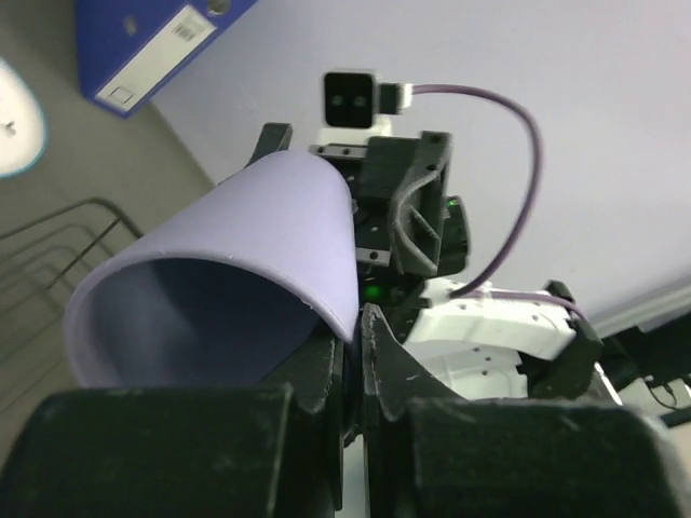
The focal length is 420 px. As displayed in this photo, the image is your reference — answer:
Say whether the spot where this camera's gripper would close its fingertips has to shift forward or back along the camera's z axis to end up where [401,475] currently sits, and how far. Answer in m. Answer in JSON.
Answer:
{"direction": "back", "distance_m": 0.109}

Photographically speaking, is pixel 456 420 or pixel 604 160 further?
pixel 604 160

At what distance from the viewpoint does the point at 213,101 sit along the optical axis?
0.729 meters

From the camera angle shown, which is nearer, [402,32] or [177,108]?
[402,32]

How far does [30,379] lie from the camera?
364mm

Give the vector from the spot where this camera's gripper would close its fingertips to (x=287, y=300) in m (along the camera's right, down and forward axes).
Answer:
(-0.029, -0.001, 0.040)

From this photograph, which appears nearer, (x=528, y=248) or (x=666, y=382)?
(x=528, y=248)

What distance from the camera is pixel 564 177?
0.712m

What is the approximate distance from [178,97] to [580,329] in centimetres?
71.3

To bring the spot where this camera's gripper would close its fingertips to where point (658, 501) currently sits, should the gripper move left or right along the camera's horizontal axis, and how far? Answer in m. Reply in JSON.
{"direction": "right", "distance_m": 0.020}

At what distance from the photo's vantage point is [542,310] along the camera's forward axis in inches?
17.79

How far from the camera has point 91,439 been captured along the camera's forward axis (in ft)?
0.104

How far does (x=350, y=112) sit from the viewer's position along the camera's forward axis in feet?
1.077

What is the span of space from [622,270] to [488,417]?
875 millimetres

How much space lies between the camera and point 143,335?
142mm

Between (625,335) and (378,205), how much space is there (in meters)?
0.829

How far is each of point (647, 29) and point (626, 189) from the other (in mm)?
241

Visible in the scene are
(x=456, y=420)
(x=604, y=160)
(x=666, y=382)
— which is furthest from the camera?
(x=666, y=382)

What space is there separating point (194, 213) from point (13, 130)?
0.476 metres

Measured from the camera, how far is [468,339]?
0.447 m

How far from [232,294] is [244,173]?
0.175ft

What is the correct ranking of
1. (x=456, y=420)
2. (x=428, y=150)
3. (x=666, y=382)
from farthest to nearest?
(x=666, y=382), (x=428, y=150), (x=456, y=420)

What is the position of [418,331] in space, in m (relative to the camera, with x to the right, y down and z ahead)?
(0.068, 0.073, 0.426)

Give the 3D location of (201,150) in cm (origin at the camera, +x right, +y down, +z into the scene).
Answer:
(-27.2, -19.9, 76.4)

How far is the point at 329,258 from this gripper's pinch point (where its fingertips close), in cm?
3.1

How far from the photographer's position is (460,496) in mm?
29

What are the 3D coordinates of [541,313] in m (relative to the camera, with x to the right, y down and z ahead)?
(0.204, 0.058, 0.449)
